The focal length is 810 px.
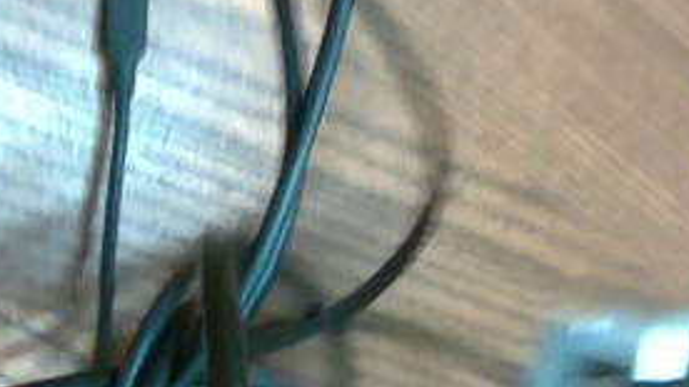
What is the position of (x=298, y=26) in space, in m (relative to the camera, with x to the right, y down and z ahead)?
(-0.015, -0.053, 0.260)

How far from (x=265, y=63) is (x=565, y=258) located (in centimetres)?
15.3

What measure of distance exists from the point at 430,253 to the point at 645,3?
0.486 feet

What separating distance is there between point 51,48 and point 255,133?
2.67 inches

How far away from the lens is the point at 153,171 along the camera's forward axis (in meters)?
0.23

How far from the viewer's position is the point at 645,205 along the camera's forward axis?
360 millimetres

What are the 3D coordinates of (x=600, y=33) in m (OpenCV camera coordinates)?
(0.100, -0.064, 0.339)

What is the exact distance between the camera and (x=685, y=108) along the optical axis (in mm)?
371

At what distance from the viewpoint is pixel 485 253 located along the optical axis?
1.018 ft

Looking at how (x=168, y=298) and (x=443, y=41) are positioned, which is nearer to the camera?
(x=168, y=298)

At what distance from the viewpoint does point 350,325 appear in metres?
0.28

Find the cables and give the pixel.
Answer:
(303, 126)

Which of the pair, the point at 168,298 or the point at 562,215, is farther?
the point at 562,215

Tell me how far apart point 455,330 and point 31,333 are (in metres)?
0.15

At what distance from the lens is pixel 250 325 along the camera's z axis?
25.6 cm

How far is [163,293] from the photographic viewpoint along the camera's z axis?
0.765ft

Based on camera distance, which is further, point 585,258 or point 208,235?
point 585,258

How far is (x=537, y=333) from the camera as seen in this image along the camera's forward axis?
32.8 centimetres
